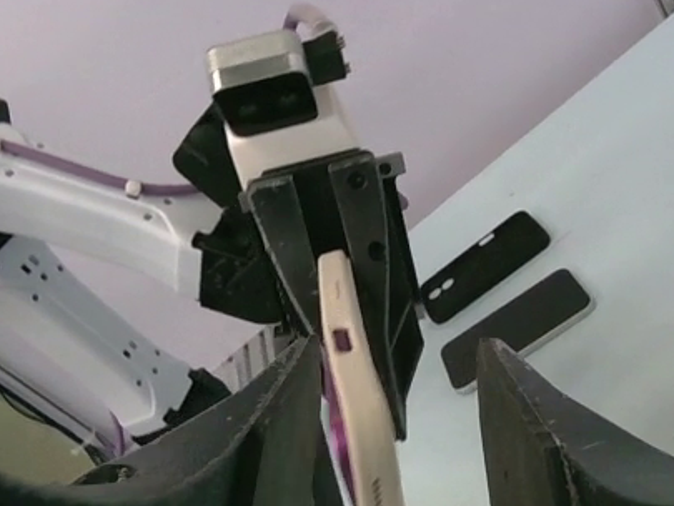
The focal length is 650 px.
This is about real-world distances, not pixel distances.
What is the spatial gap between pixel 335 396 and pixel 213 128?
0.735 ft

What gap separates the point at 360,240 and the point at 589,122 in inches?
23.17

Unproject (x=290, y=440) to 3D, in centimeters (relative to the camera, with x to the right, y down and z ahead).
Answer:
(-0.8, 3.2, 11.0)

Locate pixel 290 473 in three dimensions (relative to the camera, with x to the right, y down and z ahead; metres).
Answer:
(-0.008, 0.037, 0.110)

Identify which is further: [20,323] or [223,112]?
[20,323]

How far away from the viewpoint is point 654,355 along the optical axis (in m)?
0.46

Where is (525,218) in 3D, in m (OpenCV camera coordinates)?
(0.205, -0.037, 0.694)

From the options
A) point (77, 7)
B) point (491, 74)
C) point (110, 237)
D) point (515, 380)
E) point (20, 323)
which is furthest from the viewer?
point (491, 74)

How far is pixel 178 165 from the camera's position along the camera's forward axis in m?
0.39

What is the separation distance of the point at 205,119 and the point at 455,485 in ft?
1.10

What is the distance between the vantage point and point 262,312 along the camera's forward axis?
16.87 inches

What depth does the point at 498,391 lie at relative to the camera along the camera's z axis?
115 millimetres

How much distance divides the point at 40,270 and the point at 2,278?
0.104ft

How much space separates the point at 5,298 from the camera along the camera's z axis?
1.687ft

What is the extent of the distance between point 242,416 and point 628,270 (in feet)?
1.72

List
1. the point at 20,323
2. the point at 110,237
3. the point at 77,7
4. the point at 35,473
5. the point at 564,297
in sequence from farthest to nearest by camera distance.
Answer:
the point at 35,473, the point at 77,7, the point at 564,297, the point at 20,323, the point at 110,237

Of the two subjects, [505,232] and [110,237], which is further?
[505,232]

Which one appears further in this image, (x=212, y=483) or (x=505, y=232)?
(x=505, y=232)

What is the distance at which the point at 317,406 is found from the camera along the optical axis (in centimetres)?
14.3

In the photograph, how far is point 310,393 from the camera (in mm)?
134

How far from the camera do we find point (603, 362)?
0.49 m

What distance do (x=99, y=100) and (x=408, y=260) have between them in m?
0.60

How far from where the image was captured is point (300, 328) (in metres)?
0.31
